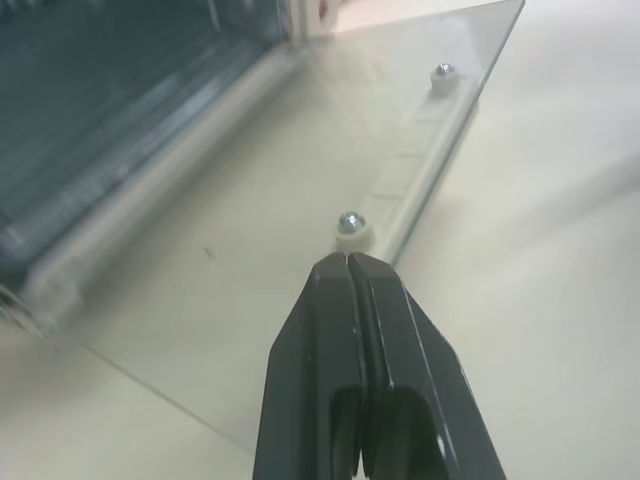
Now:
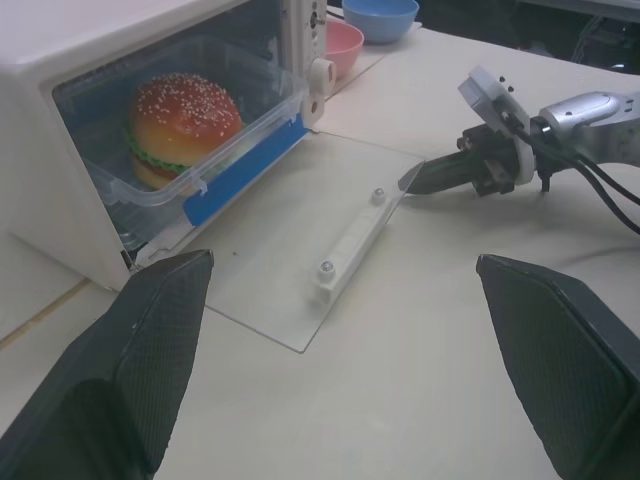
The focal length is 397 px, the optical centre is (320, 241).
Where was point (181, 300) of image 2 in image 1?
on the gripper
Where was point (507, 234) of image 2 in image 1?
[629, 199]
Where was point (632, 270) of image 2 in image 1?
out of view
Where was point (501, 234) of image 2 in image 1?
[619, 199]
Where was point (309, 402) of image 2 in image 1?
out of view
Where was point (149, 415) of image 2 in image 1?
on the gripper
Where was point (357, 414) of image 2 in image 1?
out of view
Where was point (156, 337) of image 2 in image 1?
on the gripper
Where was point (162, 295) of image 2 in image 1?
on the gripper
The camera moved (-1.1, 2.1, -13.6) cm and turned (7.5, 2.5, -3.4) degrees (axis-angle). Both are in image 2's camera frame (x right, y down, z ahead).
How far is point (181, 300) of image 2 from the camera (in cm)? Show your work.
Match in image 1: it moves with the camera, so can't triangulate
Depth ≈ 8.0 cm
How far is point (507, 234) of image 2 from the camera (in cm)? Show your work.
Match in image 1: (629, 199)
Lens distortion: too large to triangulate
Depth ≈ 35.3 cm
